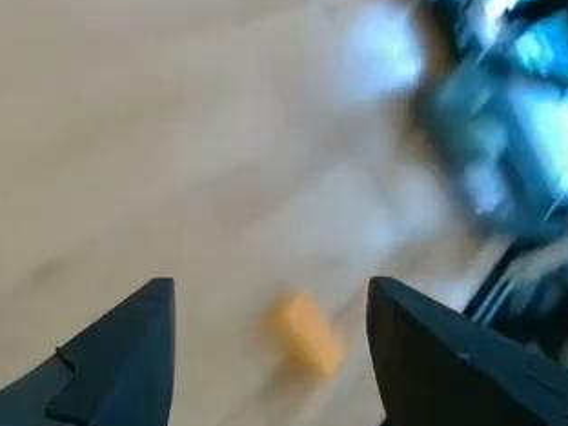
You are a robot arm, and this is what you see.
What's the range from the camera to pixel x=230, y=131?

Close to 45 centimeters.

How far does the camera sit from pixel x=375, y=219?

It's roughly 56 centimeters from the lens.

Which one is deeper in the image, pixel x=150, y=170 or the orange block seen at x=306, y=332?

Farther: the orange block seen at x=306, y=332

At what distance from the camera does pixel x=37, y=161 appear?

It's 33 centimeters away.

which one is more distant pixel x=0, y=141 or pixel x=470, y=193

It's pixel x=470, y=193.

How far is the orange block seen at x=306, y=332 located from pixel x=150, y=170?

roughly 17 centimeters

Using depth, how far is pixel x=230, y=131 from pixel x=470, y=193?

~37 centimeters

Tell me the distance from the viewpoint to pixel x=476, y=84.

72 centimeters or so.

